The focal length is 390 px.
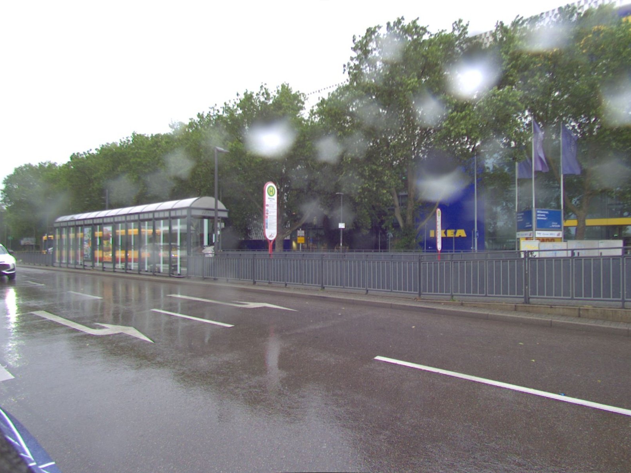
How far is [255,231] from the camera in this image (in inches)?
2988

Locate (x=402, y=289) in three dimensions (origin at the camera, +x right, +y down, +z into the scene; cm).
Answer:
(197, 116, 878)

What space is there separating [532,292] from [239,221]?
151 ft

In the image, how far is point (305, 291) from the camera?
10598 mm

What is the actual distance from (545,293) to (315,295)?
510 centimetres

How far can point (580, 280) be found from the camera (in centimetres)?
652

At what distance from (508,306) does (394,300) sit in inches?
89.9

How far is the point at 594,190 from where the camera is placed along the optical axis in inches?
1399

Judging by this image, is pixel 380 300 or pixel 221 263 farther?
pixel 221 263

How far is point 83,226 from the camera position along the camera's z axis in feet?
73.5

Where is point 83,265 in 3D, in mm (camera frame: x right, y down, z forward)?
(-12906, 1577, 22300)

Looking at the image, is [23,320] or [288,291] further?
[288,291]

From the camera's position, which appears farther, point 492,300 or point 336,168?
point 336,168

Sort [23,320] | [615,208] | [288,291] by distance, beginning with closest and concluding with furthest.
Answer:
[23,320] < [288,291] < [615,208]

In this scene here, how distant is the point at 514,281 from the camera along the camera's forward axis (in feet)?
23.7

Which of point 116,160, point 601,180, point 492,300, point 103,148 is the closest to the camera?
point 492,300

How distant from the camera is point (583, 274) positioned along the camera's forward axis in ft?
21.3

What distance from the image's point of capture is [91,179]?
62.5m

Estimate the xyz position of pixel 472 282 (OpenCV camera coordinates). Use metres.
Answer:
(3.13, 0.89, 7.74)

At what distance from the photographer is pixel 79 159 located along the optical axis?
61146 millimetres

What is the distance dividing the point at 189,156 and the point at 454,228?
3844 cm

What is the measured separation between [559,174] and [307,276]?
103 feet

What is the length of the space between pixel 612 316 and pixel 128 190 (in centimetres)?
6155
